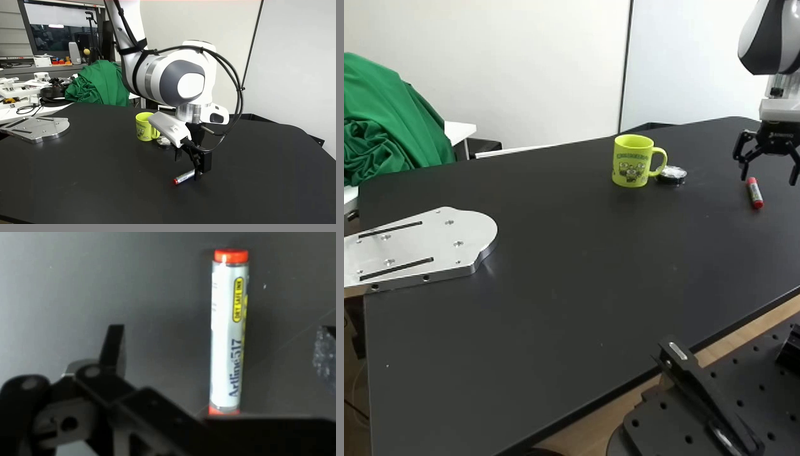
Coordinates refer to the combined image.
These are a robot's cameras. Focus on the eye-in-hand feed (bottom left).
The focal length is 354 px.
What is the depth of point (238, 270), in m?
0.18
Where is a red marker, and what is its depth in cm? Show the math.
Location: (229, 333)
Opposite edges: (210, 331), (244, 332)
Apparent size = sqrt((244 - 210)^2 + (332 - 331)^2) = 34 px
Physical size: about 1.8 cm
Distance = focal length * physical size / apparent size = 354 * 1.8 / 34 = 18.7 cm
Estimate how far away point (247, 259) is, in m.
0.18
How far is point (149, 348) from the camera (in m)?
0.22
